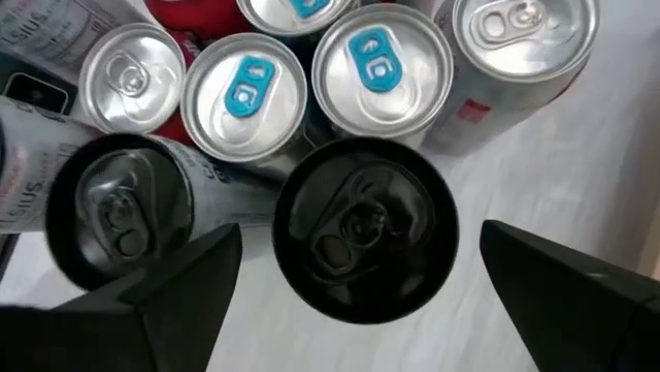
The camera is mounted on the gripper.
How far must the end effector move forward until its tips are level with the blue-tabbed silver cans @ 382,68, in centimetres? Looking down the gripper's axis, the fingertips are behind the blue-tabbed silver cans @ 382,68 by 3.7 cm.
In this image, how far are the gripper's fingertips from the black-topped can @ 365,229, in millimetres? The black-topped can @ 365,229 lies roughly 5 mm from the fingertips.
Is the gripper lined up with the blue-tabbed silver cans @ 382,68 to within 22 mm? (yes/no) No
